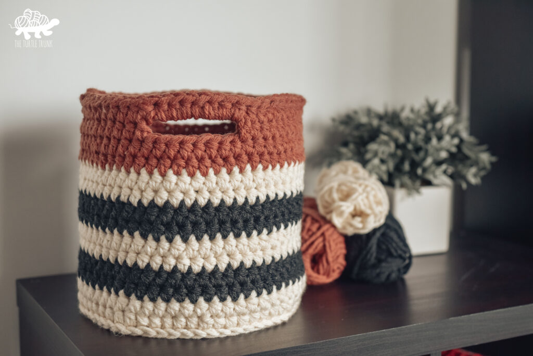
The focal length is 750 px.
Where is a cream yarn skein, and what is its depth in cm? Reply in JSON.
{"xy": [352, 198], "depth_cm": 90.6}
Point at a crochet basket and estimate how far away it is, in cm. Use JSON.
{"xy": [190, 213], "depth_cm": 74.8}
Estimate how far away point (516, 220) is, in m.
1.126
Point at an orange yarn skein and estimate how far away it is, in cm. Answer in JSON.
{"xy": [320, 245], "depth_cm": 91.2}
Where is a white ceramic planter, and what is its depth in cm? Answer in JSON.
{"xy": [423, 217], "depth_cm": 103.8}
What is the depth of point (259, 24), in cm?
103.4
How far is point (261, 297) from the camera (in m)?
0.779
